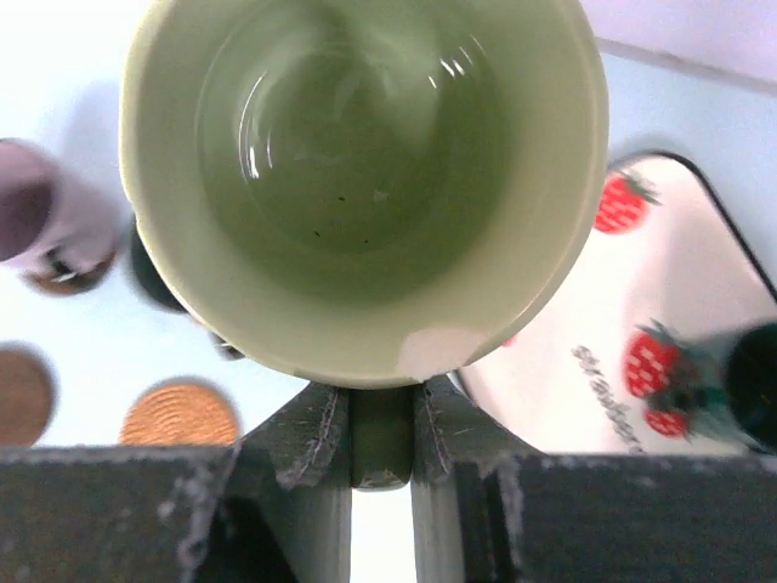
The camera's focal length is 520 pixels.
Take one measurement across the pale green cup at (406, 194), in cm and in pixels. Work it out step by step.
Actual span ≈ 9.0 cm
Edge pixels: (128, 194), (597, 194)
Apparent span = 597 - 128 = 469 px
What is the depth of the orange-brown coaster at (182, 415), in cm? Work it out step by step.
Actual span ≈ 8.6 cm
Edge pixels: (129, 413), (233, 413)
Apparent span = 233 - 129 = 104 px
Depth = focal length × actual span / apparent span = 520 × 8.6 / 104 = 43.0 cm
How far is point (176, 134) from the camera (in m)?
0.108
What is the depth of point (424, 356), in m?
0.106
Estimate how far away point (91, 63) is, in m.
0.484
